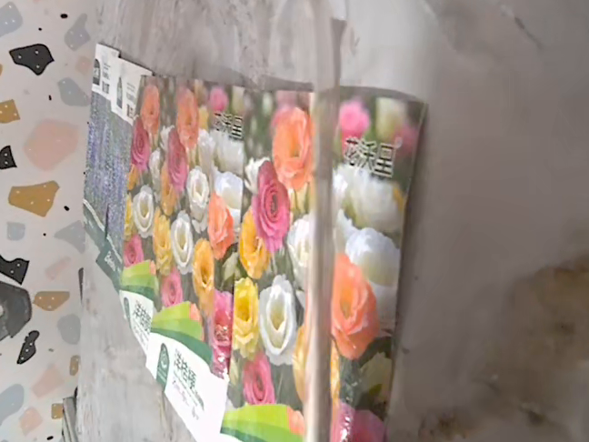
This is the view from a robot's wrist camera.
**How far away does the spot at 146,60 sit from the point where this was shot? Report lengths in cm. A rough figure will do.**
About 45 cm

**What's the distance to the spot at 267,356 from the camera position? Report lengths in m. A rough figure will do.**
About 0.26 m

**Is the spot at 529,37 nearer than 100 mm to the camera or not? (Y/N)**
N

